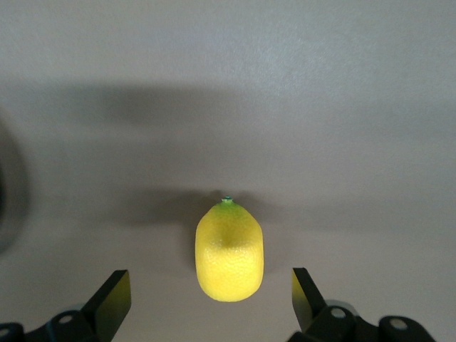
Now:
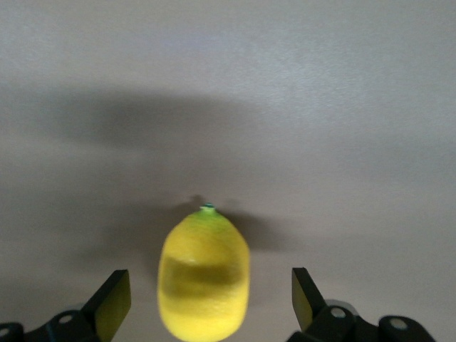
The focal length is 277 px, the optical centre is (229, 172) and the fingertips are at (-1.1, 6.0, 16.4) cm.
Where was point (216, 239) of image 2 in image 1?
[236, 223]
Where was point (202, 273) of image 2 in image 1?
[229, 249]
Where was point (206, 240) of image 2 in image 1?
[229, 224]
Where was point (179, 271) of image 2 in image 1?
[211, 250]
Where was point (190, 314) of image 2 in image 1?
[221, 283]
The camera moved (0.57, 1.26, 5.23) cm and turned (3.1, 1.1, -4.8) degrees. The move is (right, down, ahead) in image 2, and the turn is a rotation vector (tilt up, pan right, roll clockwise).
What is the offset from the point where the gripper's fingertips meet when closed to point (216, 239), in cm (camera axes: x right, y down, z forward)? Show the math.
Same point in image 1: (236, 223)
Lens distortion: small
Without the rotation = (236, 223) rotated by (-3.1, -1.1, 4.8) degrees = (226, 239)
Parallax in x = 226 - 216 = 10 px
Pixels from centre = 226 - 229 = -3 px
Depth = (focal length * move right - pixels from centre * move ahead) / parallax = (277 * 0.57 - (-3) * 5.23) / 10 = (157.89 - (-15.69)) / 10 = 173.58 / 10 = 17.4 cm
Right of the camera = (x - centre x) * depth / focal length = (216 - 229) * 17.4 / 277 = -0.8 cm
Down from the camera = (y - centre y) * depth / focal length = (239 - 172) * 17.4 / 277 = 4.2 cm
Offset = (right, down, depth) - fingertips = (-0.8, 4.2, 17.4) - (-1.1, 6.0, 16.4) = (0.3, -1.8, 1.0) cm
Between the fingers? maybe
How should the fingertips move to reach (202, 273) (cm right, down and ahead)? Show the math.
Same point in image 1: (229, 249)
Lens distortion: small
Without the rotation = (229, 249) rotated by (-3.1, -1.1, 4.8) degrees = (216, 265)
Parallax in x = 216 - 202 = 14 px
Pixels from centre = 216 - 229 = -13 px
Depth = (focal length * move right - pixels from centre * move ahead) / parallax = (277 * 0.57 - (-13) * 5.23) / 14 = (157.89 - (-67.99)) / 14 = 225.88 / 14 = 16.1 cm
Right of the camera = (x - centre x) * depth / focal length = (202 - 229) * 16.1 / 277 = -1.6 cm
Down from the camera = (y - centre y) * depth / focal length = (273 - 172) * 16.1 / 277 = 5.9 cm
Offset = (right, down, depth) - fingertips = (-1.6, 5.9, 16.1) - (-1.1, 6.0, 16.4) = (-0.5, -0.1, -0.3) cm
Between the fingers? yes
